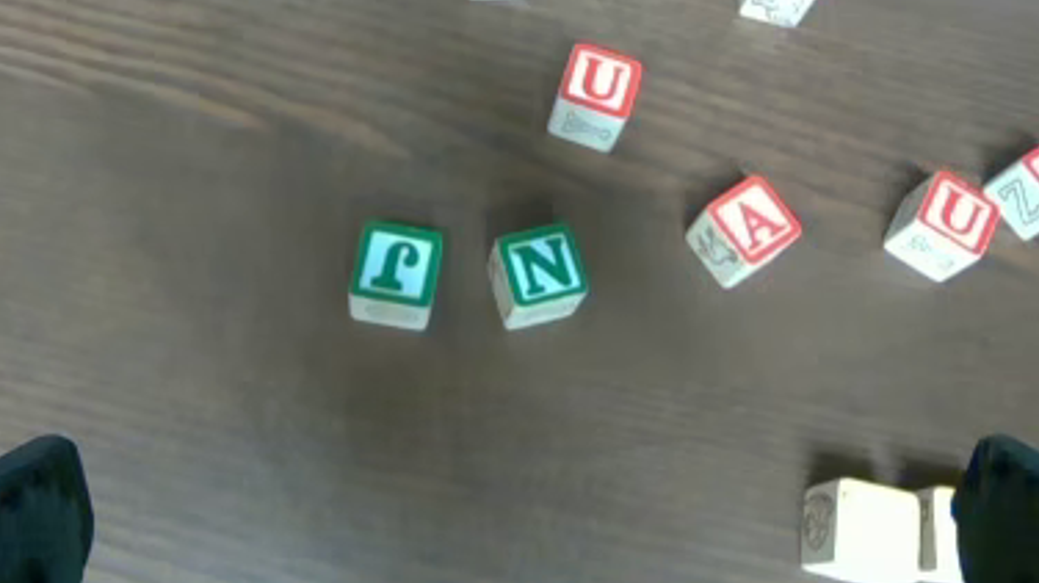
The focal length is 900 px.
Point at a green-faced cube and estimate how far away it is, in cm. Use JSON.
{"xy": [393, 280], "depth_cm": 32.8}
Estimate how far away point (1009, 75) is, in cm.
44.6
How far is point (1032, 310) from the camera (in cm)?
39.0
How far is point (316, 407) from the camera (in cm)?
33.3
